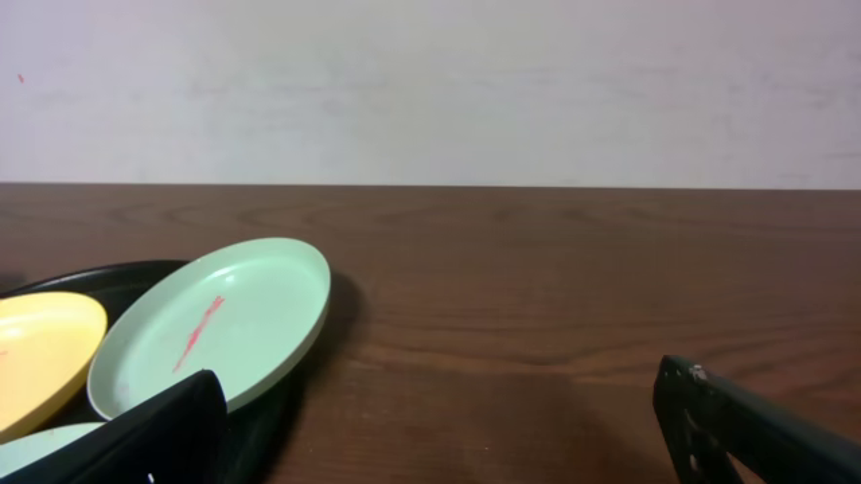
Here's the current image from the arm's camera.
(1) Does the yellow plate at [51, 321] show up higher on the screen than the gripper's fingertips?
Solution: Yes.
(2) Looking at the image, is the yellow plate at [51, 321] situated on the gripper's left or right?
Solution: To line up with the yellow plate, the gripper must shift left.
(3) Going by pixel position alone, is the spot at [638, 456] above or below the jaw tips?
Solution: In the 2D image, the spot at [638, 456] is below the jaw tips.
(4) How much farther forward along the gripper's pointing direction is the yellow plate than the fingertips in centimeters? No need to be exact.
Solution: Looking down the gripper's axis, the fingertips are behind the yellow plate by 24 centimeters.
